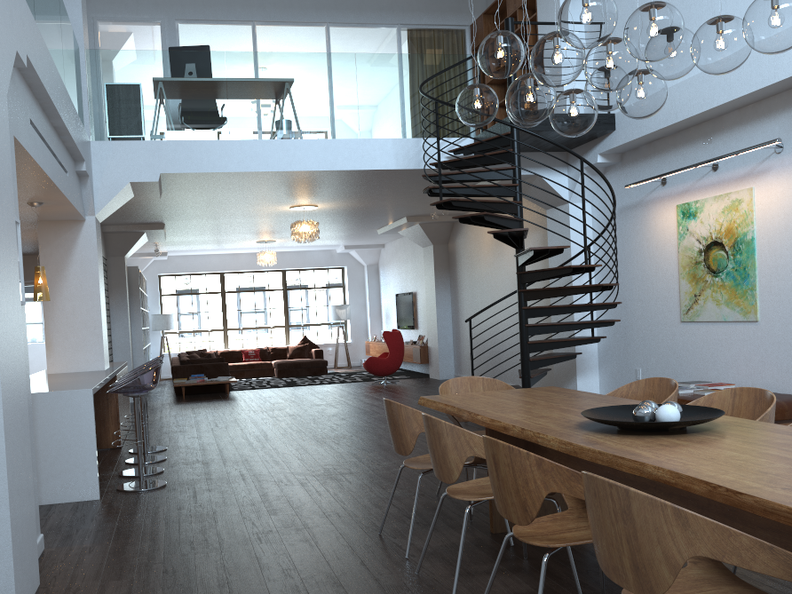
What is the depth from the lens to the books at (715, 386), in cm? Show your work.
Opposite edges: (695, 386), (734, 386)
Actual span across the line of sight ≈ 36.0 cm
Span in the image = 734 − 695 = 39 px
Focal length ≈ 790 px
Distance from the camera = focal length × actual span ÷ span in the image = 790 × 36.0 ÷ 39 = 729.2 cm
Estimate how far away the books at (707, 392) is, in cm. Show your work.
Opposite edges: (694, 395), (722, 390)
Actual span across the line of sight ≈ 25.4 cm
Span in the image = √((722 − 694)² + (395 − 390)²) = 28 px
Distance from the camera = focal length × actual span ÷ span in the image = 790 × 25.4 ÷ 28 = 716.6 cm
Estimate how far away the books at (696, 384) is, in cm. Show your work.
Opposite edges: (678, 384), (712, 382)
Actual span across the line of sight ≈ 32.6 cm
Span in the image = √((712 − 678)² + (384 − 382)²) = 34 px
Distance from the camera = focal length × actual span ÷ span in the image = 790 × 32.6 ÷ 34 = 757.5 cm
